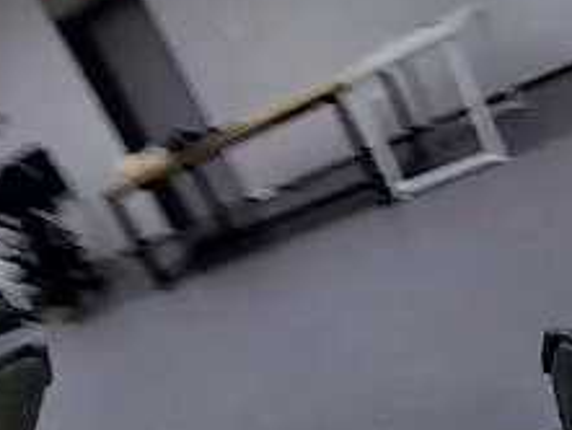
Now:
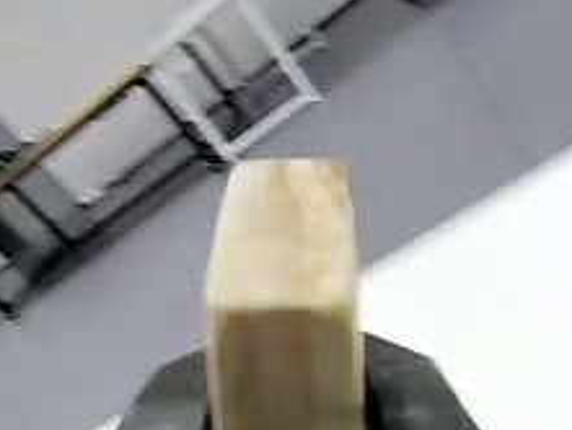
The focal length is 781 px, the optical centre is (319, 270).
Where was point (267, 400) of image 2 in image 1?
moved
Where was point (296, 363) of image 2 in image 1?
moved
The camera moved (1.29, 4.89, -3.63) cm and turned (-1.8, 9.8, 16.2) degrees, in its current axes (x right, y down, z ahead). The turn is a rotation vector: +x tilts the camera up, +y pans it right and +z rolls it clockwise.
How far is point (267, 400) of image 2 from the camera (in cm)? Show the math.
Match in image 1: it moved, so can't triangulate
Estimated depth ≈ 6.6 cm
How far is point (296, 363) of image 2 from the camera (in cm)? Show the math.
Match in image 1: it moved, so can't triangulate
Estimated depth ≈ 6.5 cm
